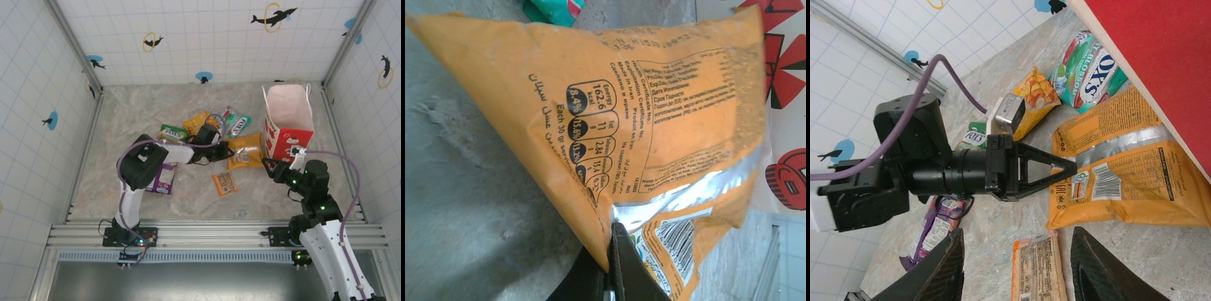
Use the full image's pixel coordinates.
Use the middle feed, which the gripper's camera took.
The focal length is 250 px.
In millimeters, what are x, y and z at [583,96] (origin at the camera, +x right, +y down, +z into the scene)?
(-5, -14, 61)

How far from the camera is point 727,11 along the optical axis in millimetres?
169

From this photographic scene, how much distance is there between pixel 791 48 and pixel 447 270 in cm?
19.9

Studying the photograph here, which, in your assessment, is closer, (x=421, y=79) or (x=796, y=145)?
(x=421, y=79)

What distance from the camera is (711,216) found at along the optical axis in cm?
12.5

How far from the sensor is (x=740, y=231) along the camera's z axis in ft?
1.005

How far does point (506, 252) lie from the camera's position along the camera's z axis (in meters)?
0.085

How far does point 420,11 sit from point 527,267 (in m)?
0.087

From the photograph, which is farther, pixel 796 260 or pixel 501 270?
pixel 796 260

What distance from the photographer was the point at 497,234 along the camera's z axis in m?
0.082

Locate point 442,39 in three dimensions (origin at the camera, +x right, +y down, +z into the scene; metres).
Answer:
(-0.034, -0.024, 0.052)

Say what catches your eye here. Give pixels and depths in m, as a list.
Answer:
- orange pouch (655, 125): 0.075 m
- yellow-orange pouch (594, 125): 0.064 m

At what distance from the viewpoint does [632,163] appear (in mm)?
76

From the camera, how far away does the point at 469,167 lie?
0.075 m

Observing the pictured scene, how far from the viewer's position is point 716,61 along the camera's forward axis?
0.304ft

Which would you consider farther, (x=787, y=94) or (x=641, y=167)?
(x=787, y=94)
